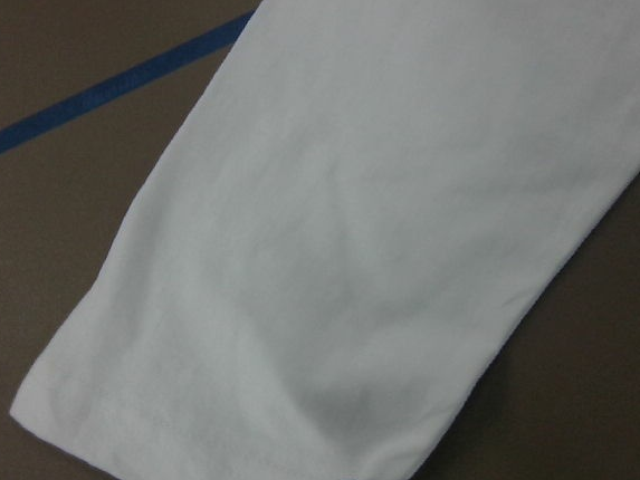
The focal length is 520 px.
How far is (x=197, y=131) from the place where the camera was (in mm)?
203

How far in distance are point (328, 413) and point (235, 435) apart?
0.03m

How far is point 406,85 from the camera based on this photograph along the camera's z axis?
0.20 m

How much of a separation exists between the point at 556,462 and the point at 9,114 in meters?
0.24

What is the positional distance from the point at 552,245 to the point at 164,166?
0.15 meters

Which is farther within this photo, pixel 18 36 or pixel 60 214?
pixel 18 36

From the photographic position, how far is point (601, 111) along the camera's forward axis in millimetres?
194

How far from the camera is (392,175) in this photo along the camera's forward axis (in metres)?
0.19

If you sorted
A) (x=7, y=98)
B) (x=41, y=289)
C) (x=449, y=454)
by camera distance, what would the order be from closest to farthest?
1. (x=449, y=454)
2. (x=41, y=289)
3. (x=7, y=98)

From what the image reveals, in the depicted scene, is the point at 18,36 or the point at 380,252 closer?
the point at 380,252

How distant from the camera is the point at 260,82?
20.6 cm

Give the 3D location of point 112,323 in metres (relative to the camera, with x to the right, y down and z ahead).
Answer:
(-0.074, 0.030, 0.185)

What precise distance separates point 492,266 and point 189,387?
0.11 metres

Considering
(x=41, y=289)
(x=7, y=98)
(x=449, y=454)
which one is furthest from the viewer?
(x=7, y=98)

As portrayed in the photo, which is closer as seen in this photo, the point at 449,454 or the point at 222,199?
the point at 449,454

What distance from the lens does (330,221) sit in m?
0.19

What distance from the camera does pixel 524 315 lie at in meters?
0.18

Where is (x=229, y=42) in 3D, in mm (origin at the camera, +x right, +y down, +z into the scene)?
(-37, -81, 212)

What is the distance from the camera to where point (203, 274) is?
0.19 meters

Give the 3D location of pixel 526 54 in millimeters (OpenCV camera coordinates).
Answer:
(81, -73, 202)

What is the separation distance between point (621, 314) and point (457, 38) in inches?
4.72

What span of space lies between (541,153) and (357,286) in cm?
8.4

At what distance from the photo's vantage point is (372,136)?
0.20 meters
